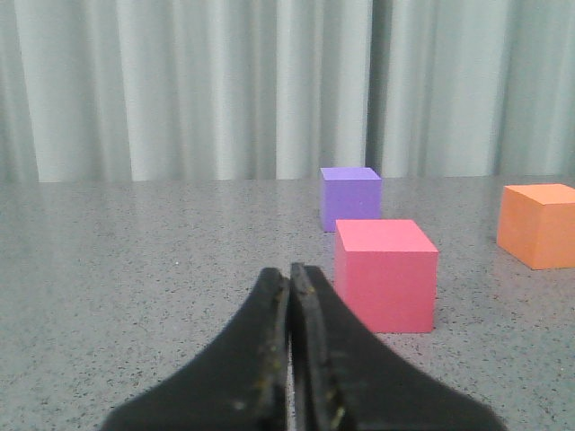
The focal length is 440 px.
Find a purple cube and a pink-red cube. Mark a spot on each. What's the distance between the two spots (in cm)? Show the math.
Purple cube: pixel (350, 189), depth ≈ 47.6 cm
Pink-red cube: pixel (386, 258), depth ≈ 28.8 cm
Offset in the image plane ≈ 4.8 cm
Depth offset = 47.6 − 28.8 = 18.8 cm
Straight-line distance = √(offset in the image plane² + depth offset²) = √(4.8² + 18.8²) = 19.4 cm
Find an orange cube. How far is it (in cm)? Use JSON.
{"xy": [535, 233], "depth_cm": 39.4}
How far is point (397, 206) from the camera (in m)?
0.574
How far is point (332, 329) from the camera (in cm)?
8.3
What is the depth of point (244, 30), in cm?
67.3
